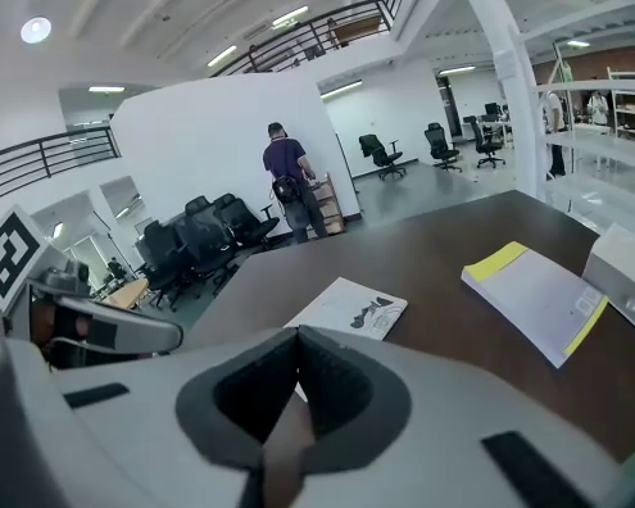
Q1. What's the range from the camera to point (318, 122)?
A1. 214.1cm.

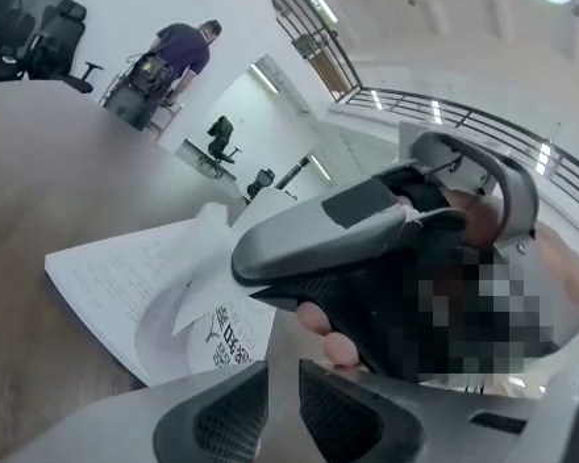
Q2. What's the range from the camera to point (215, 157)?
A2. 419.4cm.

